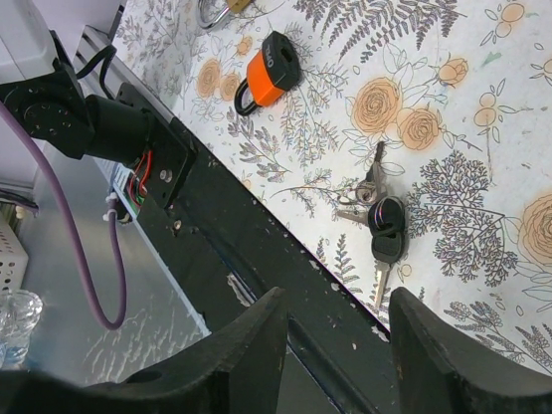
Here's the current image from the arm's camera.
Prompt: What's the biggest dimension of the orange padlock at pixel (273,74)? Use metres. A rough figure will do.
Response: 0.07 m

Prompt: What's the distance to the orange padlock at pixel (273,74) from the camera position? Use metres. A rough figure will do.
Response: 0.33 m

